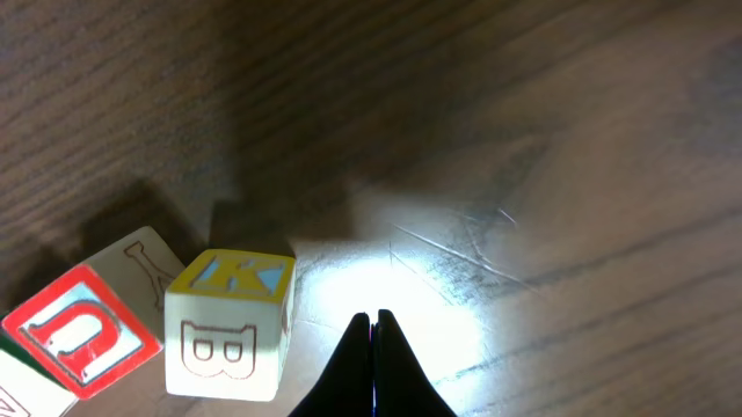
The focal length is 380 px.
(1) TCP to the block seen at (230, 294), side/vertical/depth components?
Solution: left by 1.4in, up by 0.4in and forward by 0.2in
